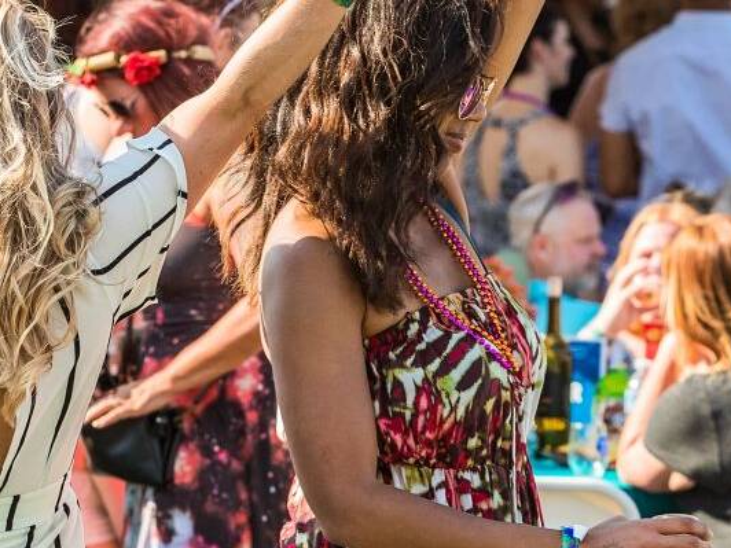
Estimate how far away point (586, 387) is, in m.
9.79
